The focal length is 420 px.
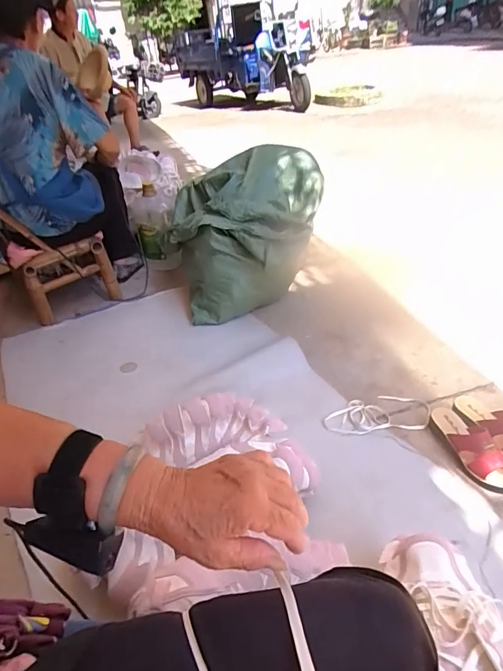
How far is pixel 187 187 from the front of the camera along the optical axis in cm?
151.7

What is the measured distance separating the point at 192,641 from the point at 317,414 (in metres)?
0.749

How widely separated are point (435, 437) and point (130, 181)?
139.2cm

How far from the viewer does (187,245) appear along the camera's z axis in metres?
1.332

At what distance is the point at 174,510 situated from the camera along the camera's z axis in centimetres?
28.6

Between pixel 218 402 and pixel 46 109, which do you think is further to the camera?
pixel 46 109

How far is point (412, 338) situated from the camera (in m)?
1.274

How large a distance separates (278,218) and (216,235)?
7.96 inches

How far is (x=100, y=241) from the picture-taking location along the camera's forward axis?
1.390 m

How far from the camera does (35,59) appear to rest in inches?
41.89

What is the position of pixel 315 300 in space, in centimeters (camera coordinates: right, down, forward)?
(21.4, -11.6, 143.5)

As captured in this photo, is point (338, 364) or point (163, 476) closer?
point (163, 476)

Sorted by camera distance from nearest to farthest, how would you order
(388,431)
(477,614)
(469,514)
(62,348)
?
1. (477,614)
2. (469,514)
3. (388,431)
4. (62,348)

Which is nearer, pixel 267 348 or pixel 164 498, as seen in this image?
pixel 164 498

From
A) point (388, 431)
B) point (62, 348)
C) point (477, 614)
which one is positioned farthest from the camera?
point (62, 348)

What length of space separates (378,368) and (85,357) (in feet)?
2.931

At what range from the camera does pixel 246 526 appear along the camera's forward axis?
0.925 feet

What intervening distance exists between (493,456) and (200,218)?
0.960 meters

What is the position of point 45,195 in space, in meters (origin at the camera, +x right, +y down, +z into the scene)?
(-0.601, -0.408, 1.221)

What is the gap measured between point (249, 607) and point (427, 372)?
959 millimetres

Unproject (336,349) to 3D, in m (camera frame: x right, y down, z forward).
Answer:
(0.252, 0.041, 1.250)

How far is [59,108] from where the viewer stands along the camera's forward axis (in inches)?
45.59

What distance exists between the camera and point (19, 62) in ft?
3.480
